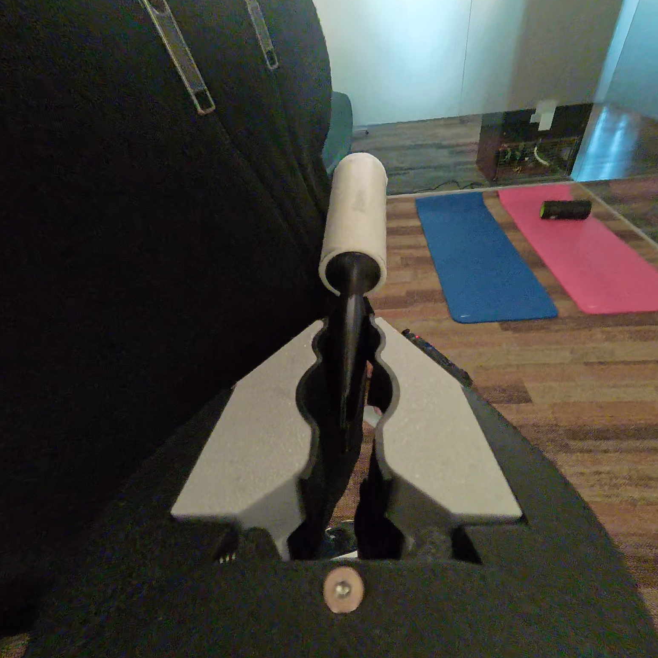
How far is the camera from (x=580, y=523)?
0.057 meters

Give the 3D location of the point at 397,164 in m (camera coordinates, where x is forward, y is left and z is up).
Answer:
(4.299, -0.854, 1.965)

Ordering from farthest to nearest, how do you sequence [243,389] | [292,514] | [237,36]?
[237,36], [243,389], [292,514]

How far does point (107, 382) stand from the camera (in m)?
0.119

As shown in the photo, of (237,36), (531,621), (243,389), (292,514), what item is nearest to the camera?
(531,621)

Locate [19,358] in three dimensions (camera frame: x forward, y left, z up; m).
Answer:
(0.099, 0.085, -0.009)

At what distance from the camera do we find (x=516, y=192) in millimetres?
3231

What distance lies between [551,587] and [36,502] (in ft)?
0.502

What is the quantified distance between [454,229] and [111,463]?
305.9 cm

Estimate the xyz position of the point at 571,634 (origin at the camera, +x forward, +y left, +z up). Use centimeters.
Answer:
(4.1, -3.2, -4.0)

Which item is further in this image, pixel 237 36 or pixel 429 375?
pixel 237 36

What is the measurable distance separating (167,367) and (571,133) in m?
4.202

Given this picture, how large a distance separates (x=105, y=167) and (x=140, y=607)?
0.106 metres

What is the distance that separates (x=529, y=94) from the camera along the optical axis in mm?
2959

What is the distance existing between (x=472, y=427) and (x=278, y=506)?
0.047 m

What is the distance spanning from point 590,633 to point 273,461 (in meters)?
0.058

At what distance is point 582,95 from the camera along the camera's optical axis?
2927mm

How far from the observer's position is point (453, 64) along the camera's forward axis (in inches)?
112.65

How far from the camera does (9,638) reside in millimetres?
1094

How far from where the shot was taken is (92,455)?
125mm

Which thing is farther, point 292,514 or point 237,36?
point 237,36

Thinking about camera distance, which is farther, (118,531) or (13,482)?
(13,482)

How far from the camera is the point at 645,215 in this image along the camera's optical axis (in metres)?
2.651
